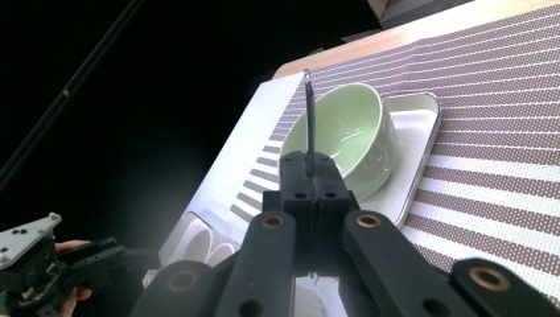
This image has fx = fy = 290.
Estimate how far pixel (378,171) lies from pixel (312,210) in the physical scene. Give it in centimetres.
16.5
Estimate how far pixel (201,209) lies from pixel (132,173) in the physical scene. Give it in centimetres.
82.5
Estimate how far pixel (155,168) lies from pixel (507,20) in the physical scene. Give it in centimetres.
127.4
